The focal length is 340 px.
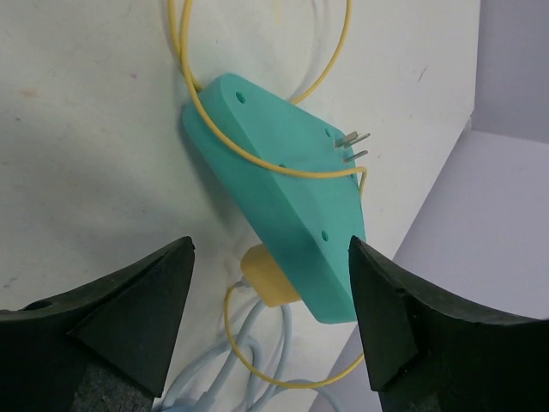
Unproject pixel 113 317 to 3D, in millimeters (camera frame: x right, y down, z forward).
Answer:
(-40, 27, 80)

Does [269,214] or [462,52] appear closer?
[269,214]

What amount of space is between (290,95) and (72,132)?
0.138 metres

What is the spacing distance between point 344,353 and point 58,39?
0.580 m

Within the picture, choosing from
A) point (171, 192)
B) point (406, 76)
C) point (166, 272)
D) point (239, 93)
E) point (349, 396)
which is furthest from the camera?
point (349, 396)

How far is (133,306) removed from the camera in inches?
3.55

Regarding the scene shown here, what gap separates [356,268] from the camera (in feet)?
0.431

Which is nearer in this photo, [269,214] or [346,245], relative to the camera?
[269,214]

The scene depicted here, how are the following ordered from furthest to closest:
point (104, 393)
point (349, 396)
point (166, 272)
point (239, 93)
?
1. point (349, 396)
2. point (239, 93)
3. point (166, 272)
4. point (104, 393)

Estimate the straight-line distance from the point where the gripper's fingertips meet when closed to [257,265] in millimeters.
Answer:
65

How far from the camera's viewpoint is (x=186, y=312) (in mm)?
228

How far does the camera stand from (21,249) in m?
0.140

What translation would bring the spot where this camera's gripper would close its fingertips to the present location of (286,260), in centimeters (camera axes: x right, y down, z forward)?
(0.8, 1.1, 3.0)

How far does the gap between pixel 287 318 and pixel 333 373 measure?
287 mm

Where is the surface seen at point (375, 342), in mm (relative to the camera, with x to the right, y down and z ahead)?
(29, 43, 103)

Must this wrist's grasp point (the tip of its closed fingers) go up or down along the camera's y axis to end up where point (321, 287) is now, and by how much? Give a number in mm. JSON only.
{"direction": "down", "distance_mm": 27}

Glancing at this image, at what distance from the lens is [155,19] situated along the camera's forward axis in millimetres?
149

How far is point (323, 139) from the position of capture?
0.217m

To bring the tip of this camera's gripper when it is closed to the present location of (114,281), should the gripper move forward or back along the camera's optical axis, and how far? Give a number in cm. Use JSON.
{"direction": "back", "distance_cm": 5.6}

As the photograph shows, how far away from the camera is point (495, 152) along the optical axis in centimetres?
63.2

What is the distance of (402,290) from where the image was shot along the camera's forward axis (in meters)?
0.087

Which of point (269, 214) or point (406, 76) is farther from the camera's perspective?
point (406, 76)

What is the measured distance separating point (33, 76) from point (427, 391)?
6.29 inches

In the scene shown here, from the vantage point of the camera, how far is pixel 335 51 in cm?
24.7

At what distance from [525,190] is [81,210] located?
67.0cm

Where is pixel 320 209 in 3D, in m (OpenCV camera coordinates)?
(0.021, 0.003, 0.185)

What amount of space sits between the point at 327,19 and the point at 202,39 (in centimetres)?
10.6
